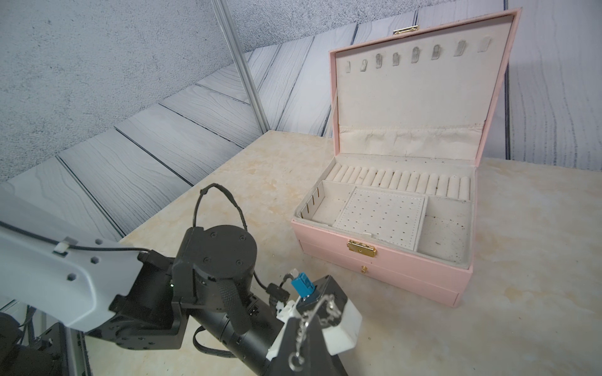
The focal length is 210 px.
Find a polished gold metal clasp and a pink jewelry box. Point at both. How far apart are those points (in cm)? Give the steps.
Polished gold metal clasp: at (358, 247), depth: about 26.9 cm
Pink jewelry box: at (385, 214), depth: about 28.7 cm
Offset across the image: about 5.6 cm
Depth offset = 28.7 - 26.9 = 1.8 cm
Total distance = sqrt(offset across the image^2 + depth offset^2) = sqrt(5.6^2 + 1.8^2) = 5.9 cm
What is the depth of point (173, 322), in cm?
19.3
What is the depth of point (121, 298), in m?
0.17
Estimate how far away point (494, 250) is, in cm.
28.6
